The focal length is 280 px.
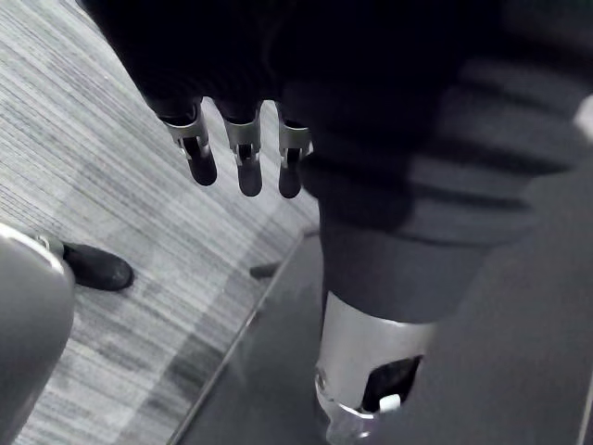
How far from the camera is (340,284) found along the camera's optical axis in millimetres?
65

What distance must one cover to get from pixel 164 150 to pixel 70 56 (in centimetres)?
21.5

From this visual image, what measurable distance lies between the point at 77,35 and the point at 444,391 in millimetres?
734

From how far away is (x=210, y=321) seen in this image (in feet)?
1.889

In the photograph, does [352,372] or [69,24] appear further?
[69,24]

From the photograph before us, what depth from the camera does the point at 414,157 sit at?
0.045 meters

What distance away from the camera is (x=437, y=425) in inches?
4.84

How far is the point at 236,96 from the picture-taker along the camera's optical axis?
0.064 metres

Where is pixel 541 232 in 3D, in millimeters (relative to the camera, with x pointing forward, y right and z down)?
(143, 124, 1)

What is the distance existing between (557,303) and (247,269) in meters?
0.551

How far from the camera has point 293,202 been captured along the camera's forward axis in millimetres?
674

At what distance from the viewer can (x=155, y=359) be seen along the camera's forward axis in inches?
20.74

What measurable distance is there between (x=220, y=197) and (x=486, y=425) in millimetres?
567

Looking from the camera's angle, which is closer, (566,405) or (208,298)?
(566,405)

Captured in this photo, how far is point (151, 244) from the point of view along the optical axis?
1.752 ft

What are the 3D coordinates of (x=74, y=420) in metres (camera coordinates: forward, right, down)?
(0.468, -0.389, 0.324)

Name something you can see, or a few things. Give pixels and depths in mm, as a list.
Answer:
- striped grey floor (111, 185): 509 mm

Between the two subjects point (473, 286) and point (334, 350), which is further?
point (473, 286)
